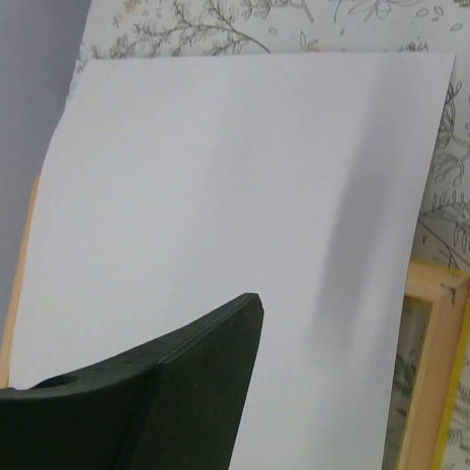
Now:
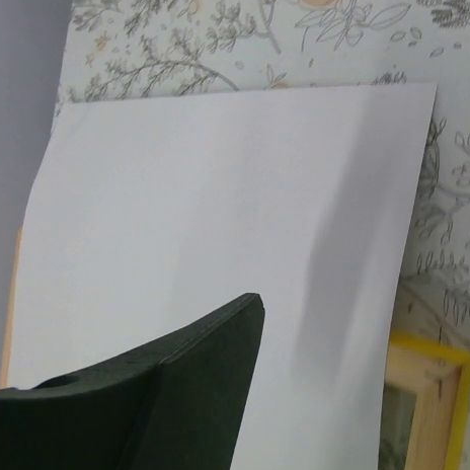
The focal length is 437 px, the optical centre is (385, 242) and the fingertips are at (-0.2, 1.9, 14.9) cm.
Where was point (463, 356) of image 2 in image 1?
out of view
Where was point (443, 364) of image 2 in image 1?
[456, 275]
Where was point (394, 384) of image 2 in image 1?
[413, 295]
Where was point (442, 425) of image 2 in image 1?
[453, 328]
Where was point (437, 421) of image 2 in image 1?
[449, 324]
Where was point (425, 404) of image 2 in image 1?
[441, 309]
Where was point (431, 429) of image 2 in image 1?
[443, 331]
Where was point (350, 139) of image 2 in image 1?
[376, 98]
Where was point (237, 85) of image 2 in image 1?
[269, 49]
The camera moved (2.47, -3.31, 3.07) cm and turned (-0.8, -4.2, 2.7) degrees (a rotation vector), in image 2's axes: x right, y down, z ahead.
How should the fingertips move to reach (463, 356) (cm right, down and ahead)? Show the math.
Match in image 1: out of view, so can't triangulate
Depth by eye ≈ 16.6 cm
Right of the camera = (x - centre x) · depth / focal length = (463 - 385) · 16.6 / 437 = 3.0 cm
Down from the camera = (y - centre y) · depth / focal length = (356 - 242) · 16.6 / 437 = 4.3 cm
Offset = (right, down, depth) - fingertips = (3.0, 4.3, 16.6) - (-0.2, 1.9, 14.9) = (3.2, 2.4, 1.7) cm
Is that point where the fingertips would close? no
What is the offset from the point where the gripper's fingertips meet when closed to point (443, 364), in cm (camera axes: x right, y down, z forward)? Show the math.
Match in image 1: (456, 275)
Lens distortion: small
Without the rotation = (456, 275) rotated by (0.8, 4.2, -2.7) degrees = (491, 265)
Parallax in y = 265 - 364 = -99 px
Pixels from centre = 265 - 242 = 23 px
Depth = (focal length · move down - pixels from centre · move ahead) / parallax = (437 · (-3.31) - 23 · 3.07) / (-99) = (-1446.47 - 70.61) / (-99) = -1517.08 / (-99) = 15.3 cm
Right of the camera = (x - centre x) · depth / focal length = (443 - 385) · 15.3 / 437 = 2.0 cm
Down from the camera = (y - centre y) · depth / focal length = (364 - 242) · 15.3 / 437 = 4.3 cm
Offset = (right, down, depth) - fingertips = (2.0, 4.3, 15.3) - (-0.2, 1.9, 14.9) = (2.2, 2.4, 0.4) cm
Is that point where the fingertips would close? no
